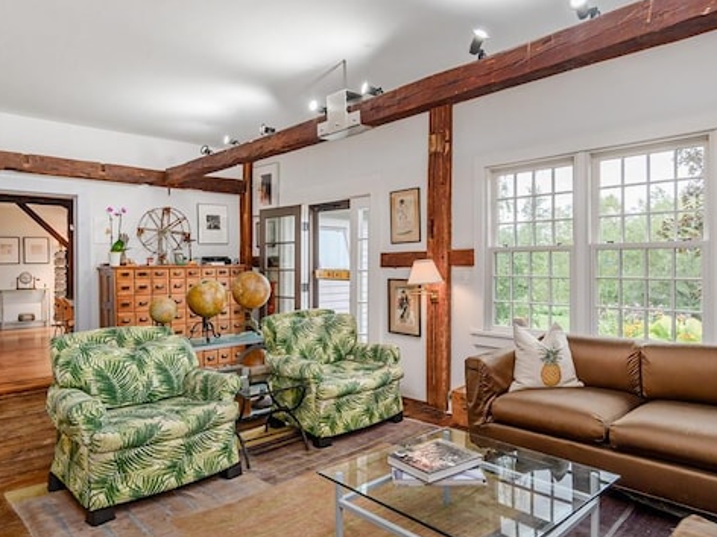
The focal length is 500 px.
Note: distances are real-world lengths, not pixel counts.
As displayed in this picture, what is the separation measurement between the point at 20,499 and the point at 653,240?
432 cm

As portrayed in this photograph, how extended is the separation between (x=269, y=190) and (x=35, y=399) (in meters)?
3.54

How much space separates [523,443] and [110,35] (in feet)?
12.6

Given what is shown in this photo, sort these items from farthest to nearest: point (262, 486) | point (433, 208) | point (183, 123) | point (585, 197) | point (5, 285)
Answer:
point (5, 285)
point (183, 123)
point (433, 208)
point (585, 197)
point (262, 486)

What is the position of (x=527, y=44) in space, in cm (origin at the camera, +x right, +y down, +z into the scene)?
(100, -132, 294)

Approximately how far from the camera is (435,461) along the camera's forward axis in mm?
2295

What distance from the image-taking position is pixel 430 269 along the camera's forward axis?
4.36m

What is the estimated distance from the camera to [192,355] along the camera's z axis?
139 inches

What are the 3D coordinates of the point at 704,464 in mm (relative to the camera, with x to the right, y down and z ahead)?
(1633, 929, 2382)

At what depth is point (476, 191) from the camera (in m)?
4.33

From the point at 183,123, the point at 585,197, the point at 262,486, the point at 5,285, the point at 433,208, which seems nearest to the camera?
the point at 262,486

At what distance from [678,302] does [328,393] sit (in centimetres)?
248

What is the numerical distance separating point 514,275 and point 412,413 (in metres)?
1.49

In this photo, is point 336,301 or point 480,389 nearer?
point 480,389

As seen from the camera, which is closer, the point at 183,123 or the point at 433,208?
the point at 433,208

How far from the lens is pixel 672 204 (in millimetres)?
3418

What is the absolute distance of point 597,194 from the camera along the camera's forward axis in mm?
3757

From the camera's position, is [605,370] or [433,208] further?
[433,208]

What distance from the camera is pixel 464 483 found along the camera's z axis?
223 cm

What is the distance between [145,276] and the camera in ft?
18.7

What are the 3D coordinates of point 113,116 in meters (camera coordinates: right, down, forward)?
(-2.64, -1.64, 5.38)

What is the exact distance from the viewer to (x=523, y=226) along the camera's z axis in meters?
4.20

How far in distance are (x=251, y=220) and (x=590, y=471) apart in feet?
18.2
